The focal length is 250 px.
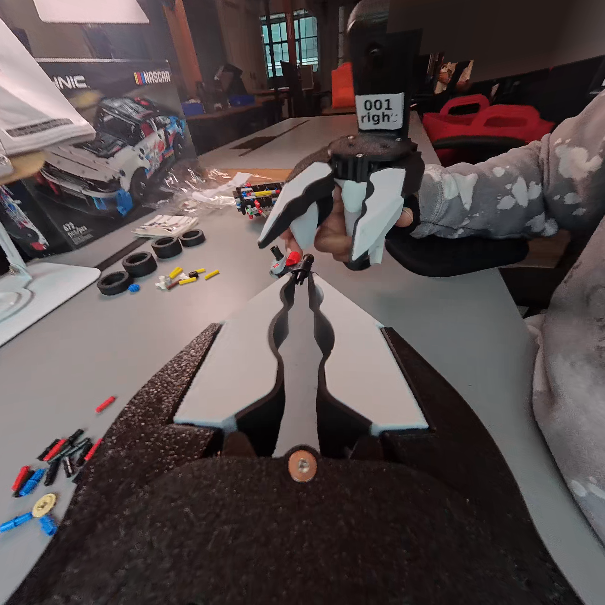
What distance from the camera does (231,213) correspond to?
558mm

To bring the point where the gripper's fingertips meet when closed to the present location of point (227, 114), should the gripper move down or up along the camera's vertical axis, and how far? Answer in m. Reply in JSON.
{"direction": "up", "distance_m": 2.029}

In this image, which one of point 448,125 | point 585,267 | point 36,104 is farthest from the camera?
point 448,125

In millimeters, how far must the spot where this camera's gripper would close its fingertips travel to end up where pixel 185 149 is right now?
683

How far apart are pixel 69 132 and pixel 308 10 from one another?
6.357 meters

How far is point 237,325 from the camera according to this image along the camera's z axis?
0.096 m

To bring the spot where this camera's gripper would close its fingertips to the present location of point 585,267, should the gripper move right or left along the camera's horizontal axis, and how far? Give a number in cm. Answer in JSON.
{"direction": "right", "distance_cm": 21.8}

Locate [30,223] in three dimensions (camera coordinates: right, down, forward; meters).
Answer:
(-0.462, -0.134, 0.431)

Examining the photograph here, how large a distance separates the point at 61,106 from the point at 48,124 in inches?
1.70

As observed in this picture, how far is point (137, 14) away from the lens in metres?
0.497

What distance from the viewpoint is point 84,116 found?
1.466ft

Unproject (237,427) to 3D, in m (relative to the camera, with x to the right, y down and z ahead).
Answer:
(-0.016, 0.032, 0.064)

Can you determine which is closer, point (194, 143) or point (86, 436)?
point (86, 436)

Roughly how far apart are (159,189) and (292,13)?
6025mm

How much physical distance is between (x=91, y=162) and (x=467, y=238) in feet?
2.156

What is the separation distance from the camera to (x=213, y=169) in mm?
695

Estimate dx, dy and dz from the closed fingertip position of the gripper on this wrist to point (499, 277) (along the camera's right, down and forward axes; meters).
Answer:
(0.249, -0.017, 0.168)

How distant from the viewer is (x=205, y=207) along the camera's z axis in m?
0.549

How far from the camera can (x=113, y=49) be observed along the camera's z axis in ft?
1.629

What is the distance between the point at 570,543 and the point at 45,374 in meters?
0.440

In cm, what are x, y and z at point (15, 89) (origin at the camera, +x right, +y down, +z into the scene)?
(-37.7, -28.0, 33.4)

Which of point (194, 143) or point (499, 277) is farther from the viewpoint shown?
point (194, 143)

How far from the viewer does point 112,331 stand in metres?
0.306

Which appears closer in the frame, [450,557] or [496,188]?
[450,557]

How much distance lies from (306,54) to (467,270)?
6.085 m

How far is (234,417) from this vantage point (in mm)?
65

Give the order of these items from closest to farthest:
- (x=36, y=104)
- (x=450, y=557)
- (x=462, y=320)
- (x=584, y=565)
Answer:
(x=450, y=557) → (x=584, y=565) → (x=462, y=320) → (x=36, y=104)
